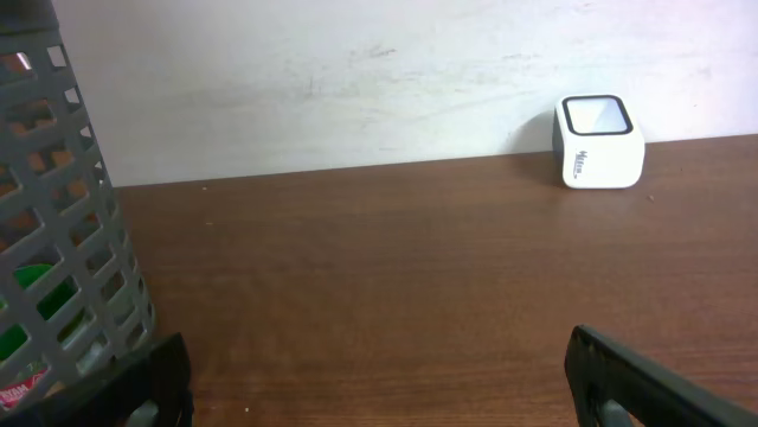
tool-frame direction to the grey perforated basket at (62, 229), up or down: down
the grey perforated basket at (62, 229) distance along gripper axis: 5.0 inches
